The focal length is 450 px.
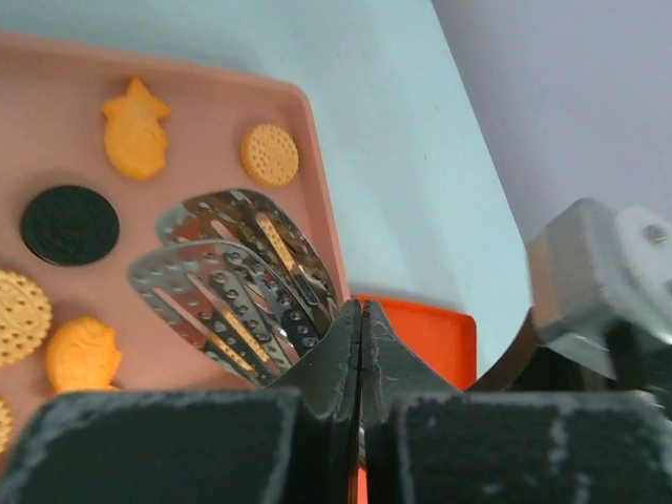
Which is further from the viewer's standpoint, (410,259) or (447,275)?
(447,275)

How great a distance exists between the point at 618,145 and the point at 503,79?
0.18 m

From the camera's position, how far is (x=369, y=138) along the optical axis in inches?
18.12

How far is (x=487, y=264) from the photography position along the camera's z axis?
58.5 cm

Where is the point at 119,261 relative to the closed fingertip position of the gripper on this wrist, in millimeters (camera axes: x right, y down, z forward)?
(-139, -12, 131)

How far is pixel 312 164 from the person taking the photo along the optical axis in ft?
1.20

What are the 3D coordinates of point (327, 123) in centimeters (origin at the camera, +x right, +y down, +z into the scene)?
(-0.7, -12.0, 42.5)

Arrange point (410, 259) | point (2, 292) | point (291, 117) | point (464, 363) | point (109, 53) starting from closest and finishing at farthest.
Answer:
1. point (2, 292)
2. point (109, 53)
3. point (291, 117)
4. point (410, 259)
5. point (464, 363)

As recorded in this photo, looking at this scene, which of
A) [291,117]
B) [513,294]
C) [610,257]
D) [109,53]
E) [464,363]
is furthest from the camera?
[513,294]

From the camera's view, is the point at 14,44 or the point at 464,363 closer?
the point at 14,44

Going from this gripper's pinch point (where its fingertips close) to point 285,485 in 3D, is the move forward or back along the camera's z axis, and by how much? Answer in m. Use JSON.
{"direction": "back", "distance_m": 0.116}

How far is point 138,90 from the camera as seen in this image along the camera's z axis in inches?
11.17

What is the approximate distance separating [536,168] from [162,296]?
63.2 cm

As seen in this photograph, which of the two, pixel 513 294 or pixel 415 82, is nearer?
pixel 415 82

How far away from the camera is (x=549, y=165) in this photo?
0.63 metres

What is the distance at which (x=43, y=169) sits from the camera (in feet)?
0.85

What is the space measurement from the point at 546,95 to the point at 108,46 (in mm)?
522

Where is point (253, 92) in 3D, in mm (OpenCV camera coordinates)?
(-60, -118, 340)

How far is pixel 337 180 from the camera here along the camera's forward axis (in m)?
0.42

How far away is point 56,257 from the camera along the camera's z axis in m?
0.25

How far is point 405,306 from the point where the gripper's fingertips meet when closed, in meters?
0.32

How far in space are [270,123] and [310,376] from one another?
11.91 inches

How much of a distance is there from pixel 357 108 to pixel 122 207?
256mm

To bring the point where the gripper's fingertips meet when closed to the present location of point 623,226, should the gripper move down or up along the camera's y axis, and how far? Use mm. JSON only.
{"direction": "up", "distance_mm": 25}

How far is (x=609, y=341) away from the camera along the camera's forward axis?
0.10 meters

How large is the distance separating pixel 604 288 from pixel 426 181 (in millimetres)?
430

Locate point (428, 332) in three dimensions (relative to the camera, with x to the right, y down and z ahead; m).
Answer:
(0.103, 0.088, 0.488)
